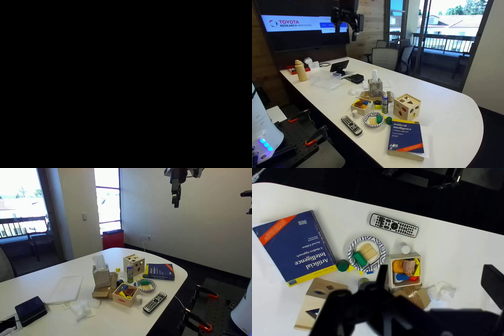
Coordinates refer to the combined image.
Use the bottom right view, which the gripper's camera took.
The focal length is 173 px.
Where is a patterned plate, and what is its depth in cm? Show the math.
Pixel: (380, 248)
Opposite edges: (353, 267), (379, 240)
Apparent span = sqrt((379 - 353)^2 + (267 - 240)^2) = 37 px
Real span ≈ 15.5 cm
Distance from the camera = focal length * real span / apparent span = 173 * 15.5 / 37 = 72.5 cm
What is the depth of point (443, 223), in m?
0.80
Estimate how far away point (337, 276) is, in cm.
73.9
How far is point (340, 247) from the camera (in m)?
0.71
